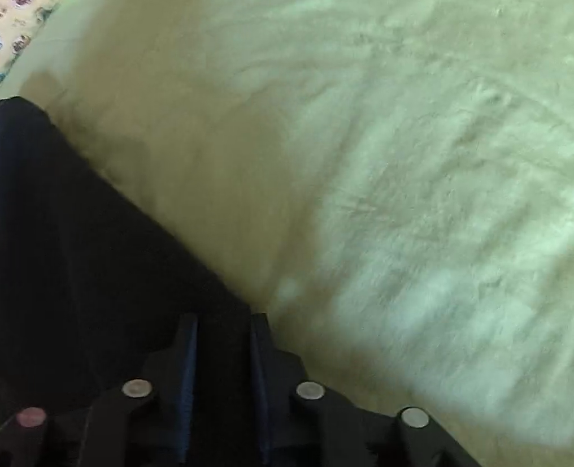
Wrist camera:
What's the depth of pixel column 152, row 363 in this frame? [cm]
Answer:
8.7 centimeters
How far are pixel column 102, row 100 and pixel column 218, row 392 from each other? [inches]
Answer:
7.7 inches
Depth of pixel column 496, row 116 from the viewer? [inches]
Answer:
4.5 inches
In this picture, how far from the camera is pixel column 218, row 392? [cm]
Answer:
10.1 centimeters
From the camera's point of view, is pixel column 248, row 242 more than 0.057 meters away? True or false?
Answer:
true
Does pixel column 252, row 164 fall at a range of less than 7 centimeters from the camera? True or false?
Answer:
false
